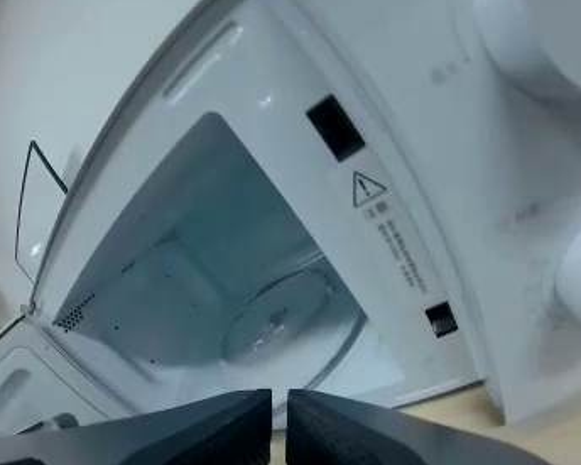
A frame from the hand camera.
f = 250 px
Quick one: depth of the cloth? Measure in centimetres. Cloth not found
